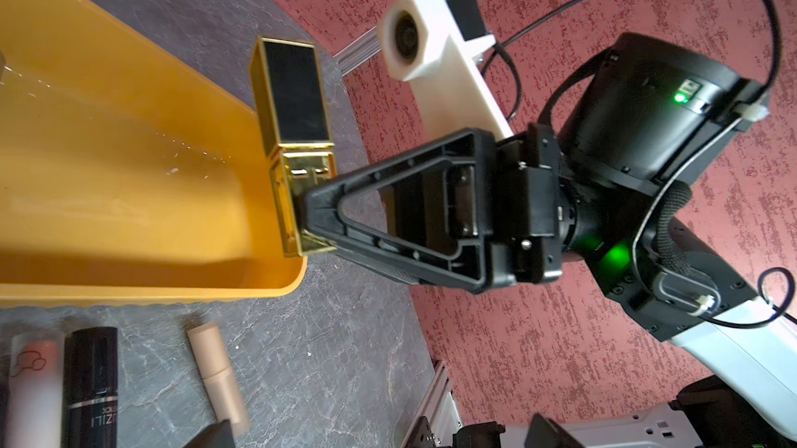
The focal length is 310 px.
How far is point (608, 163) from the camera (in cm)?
17.2
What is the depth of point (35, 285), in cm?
12.5
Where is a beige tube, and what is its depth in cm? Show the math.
Position in the image: (207, 344)
Edges: (201, 326), (238, 436)
Size in the image = √((238 − 201)² + (436 − 326)²) = 116 px
True size ≈ 8.3 cm
Distance = focal length × true size ÷ size in the image = 310 × 8.3 ÷ 116 = 22.2 cm
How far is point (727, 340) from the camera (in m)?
0.20
